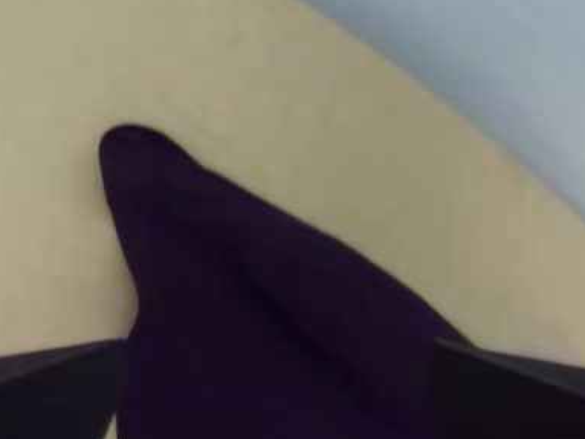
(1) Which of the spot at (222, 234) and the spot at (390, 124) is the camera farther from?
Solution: The spot at (390, 124).
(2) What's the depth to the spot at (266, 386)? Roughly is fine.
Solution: 292 mm.
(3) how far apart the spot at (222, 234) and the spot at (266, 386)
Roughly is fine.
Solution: 90 mm.
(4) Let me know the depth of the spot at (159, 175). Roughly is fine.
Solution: 286 mm.
